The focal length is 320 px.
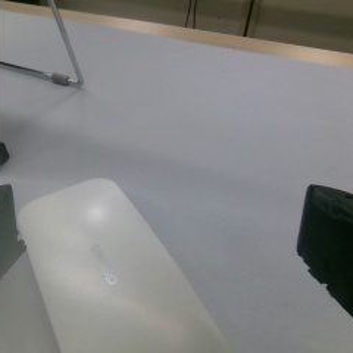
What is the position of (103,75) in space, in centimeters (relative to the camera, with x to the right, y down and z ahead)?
(-8.1, -11.2, 34.6)

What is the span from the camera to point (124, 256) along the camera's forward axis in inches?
6.61

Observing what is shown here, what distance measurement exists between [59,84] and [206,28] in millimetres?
1307

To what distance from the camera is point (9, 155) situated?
0.782 feet

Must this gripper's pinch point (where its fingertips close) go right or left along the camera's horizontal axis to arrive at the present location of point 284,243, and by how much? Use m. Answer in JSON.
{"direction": "right", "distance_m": 0.071}

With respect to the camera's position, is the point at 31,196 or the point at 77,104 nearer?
the point at 31,196

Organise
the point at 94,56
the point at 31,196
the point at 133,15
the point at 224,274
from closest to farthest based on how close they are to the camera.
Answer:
the point at 224,274 < the point at 31,196 < the point at 94,56 < the point at 133,15

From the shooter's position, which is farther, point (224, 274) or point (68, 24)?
point (68, 24)

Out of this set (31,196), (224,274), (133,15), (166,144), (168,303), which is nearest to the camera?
(168,303)

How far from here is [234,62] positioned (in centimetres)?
38.7

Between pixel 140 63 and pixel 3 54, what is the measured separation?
0.176 m

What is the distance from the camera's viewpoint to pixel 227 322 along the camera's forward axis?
164mm

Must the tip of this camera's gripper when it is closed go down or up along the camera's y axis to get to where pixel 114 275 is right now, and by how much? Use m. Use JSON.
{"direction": "down", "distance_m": 0.044}

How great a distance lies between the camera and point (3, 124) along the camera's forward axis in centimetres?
26.8

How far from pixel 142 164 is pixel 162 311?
121 millimetres

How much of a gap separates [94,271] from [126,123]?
0.157 m

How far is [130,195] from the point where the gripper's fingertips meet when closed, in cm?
11.0

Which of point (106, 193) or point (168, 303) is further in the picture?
point (106, 193)

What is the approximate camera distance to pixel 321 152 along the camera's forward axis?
27.2cm

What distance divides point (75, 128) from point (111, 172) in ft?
0.221

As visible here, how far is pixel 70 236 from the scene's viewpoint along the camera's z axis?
6.75 inches

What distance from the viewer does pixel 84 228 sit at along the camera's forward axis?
0.176m

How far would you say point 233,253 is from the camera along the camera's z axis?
19.3cm

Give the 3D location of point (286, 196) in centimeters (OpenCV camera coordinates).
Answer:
(7.3, 1.4, 23.1)

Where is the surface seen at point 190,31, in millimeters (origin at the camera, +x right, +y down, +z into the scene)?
(21, -243, 543)

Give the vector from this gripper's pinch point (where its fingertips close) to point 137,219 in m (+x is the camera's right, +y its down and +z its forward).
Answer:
(-0.015, 0.018, 0.070)

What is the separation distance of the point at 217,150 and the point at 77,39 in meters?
0.282
